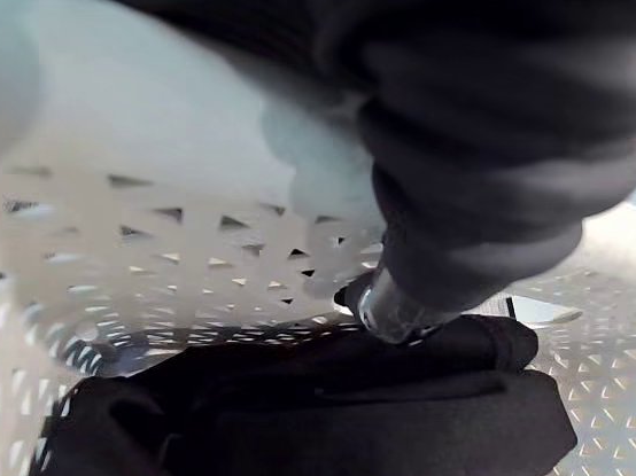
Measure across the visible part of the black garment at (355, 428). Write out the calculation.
True size ~ 22.0 cm
Edges: (47, 428), (573, 428)
Size in pixels = 573 - 47 = 526 px
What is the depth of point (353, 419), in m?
0.129
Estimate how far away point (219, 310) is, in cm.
13.9
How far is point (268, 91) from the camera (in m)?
0.060
